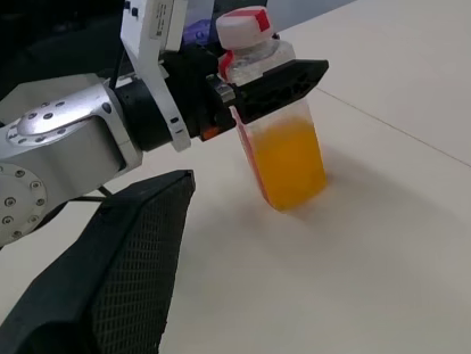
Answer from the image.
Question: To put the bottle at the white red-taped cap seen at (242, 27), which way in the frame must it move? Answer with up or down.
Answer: up

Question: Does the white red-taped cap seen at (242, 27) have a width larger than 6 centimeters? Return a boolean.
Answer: false

